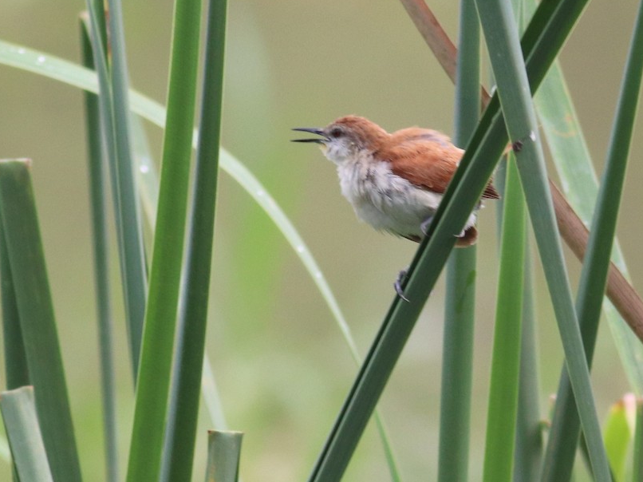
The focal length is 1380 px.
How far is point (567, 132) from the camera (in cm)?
60.8
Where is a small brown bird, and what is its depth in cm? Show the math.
Pixel: (394, 174)
Edges: (294, 128), (475, 222)
Span in pixels = √((475 − 294)² + (222 − 128)²) = 204 px
True span ≈ 10.5 cm
Distance from the camera = focal length × true span ÷ span in pixels = 1380 × 10.5 ÷ 204 = 71.0 cm
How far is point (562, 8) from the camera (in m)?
0.461
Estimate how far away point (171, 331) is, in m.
0.487
